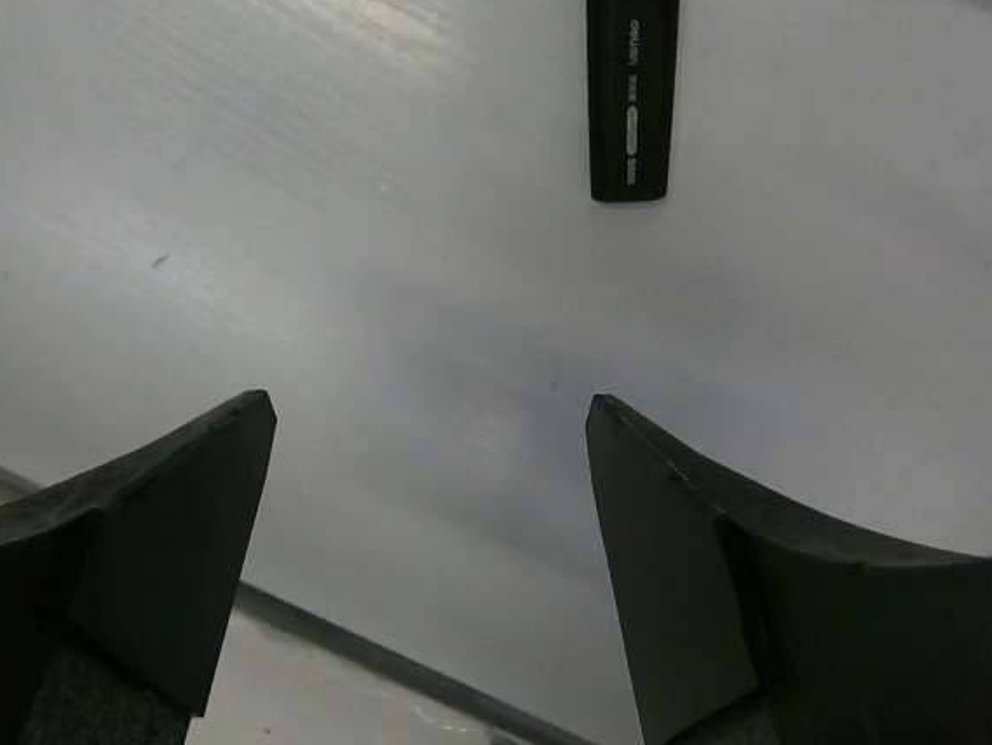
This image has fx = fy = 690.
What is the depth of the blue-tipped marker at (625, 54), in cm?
20.6
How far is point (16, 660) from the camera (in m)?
0.066
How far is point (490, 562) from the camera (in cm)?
26.8
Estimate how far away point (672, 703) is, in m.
0.093
